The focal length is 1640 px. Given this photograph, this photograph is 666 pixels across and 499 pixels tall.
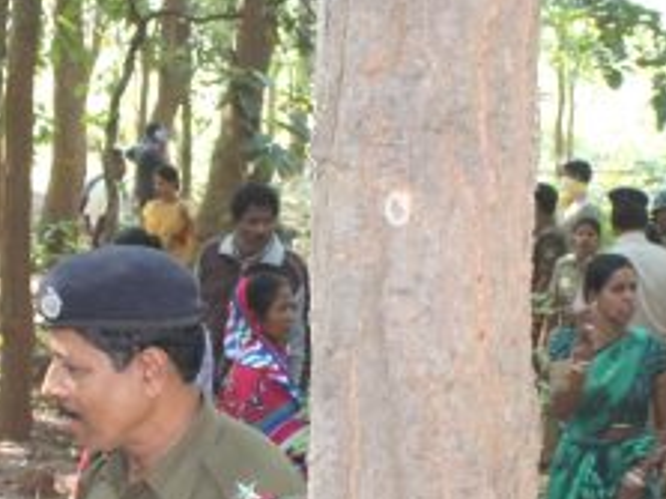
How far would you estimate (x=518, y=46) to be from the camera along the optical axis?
169 centimetres

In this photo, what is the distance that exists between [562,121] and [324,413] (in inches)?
1255

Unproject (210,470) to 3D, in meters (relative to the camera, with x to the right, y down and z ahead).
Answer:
(-0.21, 0.38, 2.80)

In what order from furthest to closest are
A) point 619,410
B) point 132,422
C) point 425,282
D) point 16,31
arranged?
point 16,31 > point 619,410 > point 132,422 > point 425,282

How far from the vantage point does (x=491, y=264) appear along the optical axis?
1677 mm

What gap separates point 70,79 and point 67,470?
787 cm

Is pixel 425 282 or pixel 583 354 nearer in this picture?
pixel 425 282

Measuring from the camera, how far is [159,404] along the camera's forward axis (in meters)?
2.80

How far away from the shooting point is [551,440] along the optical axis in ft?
34.2

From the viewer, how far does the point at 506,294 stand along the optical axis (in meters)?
1.69

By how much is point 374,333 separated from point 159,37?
12120 millimetres

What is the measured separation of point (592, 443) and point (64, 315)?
411cm

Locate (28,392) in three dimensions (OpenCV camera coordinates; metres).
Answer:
(-1.93, 0.91, 10.26)

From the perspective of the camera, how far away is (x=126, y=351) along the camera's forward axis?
2.75 m

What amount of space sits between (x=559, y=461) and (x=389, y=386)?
5.03 m

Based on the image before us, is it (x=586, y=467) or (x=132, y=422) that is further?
(x=586, y=467)

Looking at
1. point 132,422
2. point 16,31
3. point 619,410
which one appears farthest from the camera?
point 16,31

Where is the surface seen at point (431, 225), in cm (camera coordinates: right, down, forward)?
(10, -2, 166)

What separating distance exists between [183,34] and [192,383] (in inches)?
444

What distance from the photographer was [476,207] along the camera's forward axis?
1.67m

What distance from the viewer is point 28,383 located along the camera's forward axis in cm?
1022

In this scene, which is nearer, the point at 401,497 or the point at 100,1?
the point at 401,497

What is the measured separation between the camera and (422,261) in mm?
1657
